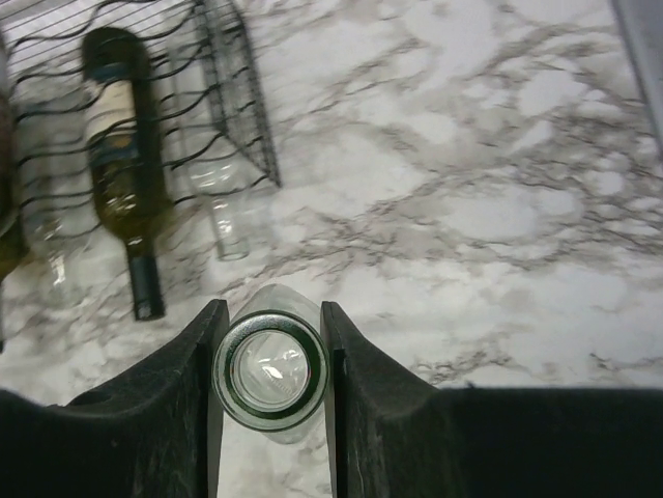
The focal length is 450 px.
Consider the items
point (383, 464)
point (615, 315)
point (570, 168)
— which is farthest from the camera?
point (570, 168)

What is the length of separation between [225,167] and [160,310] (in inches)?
6.43

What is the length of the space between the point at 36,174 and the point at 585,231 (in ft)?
1.906

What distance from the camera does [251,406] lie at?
5.07 inches

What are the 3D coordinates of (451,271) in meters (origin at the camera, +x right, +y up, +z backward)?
(0.105, -0.020, -0.409)

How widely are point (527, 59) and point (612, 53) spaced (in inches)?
2.72

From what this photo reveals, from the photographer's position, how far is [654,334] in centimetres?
37.5

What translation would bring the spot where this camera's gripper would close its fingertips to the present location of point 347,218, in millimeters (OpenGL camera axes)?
(32, 49, -285)

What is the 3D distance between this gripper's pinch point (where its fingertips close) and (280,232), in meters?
0.299

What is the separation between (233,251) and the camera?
447 mm

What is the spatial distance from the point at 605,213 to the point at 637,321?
91mm

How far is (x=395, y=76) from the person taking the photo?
1.476ft

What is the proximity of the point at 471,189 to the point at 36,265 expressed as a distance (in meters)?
0.475

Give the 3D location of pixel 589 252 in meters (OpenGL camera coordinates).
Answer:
(0.216, -0.003, -0.393)

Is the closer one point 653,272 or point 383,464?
point 383,464

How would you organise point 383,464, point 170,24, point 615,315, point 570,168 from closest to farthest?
point 383,464 < point 615,315 < point 570,168 < point 170,24

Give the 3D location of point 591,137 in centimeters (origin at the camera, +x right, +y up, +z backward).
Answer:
(22.5, 9.7, -40.9)

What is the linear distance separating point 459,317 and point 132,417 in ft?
1.224

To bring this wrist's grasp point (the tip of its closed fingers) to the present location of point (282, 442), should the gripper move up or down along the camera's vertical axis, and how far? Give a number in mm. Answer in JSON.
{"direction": "down", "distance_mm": 158}

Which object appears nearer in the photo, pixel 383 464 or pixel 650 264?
pixel 383 464

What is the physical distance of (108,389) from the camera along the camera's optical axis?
0.247ft

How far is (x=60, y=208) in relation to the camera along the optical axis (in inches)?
19.35

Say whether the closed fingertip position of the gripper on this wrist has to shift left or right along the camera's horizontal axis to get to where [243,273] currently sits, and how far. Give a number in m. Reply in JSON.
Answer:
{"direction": "left", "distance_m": 0.070}

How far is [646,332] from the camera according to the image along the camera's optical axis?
376mm

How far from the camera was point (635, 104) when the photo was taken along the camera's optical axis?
1.338ft

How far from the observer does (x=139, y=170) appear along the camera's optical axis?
40.1cm
